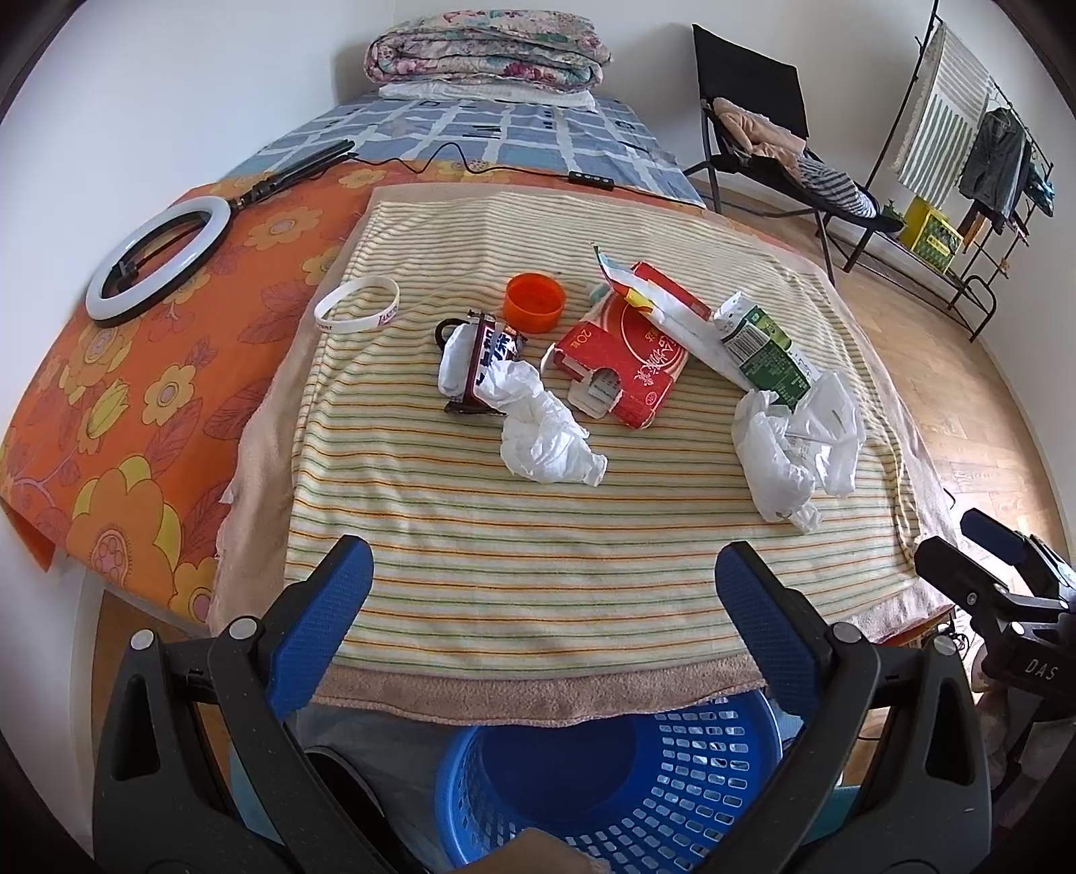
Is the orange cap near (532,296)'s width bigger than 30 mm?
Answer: Yes.
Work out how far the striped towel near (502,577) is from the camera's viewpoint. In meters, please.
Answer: 0.212 m.
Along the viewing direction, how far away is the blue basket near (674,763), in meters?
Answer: 0.314 m.
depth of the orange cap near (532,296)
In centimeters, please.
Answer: 32.4 cm.
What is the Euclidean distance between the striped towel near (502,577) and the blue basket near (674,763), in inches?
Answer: 13.3 in.
